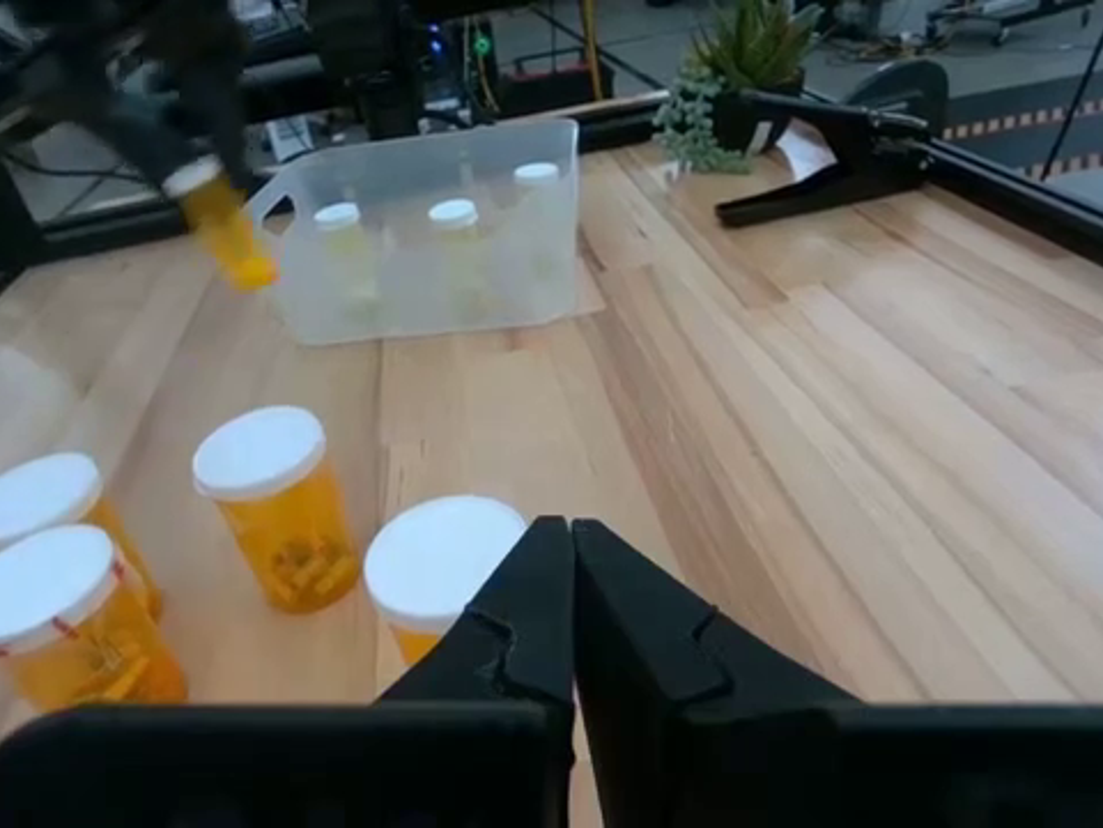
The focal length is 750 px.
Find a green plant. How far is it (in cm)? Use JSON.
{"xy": [752, 47], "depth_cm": 56.5}
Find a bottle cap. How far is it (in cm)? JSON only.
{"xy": [37, 497], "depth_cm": 25.2}
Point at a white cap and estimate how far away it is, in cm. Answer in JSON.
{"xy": [435, 553], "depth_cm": 19.8}
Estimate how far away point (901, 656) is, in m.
0.227
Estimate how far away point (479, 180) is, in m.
0.514
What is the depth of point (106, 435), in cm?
41.1
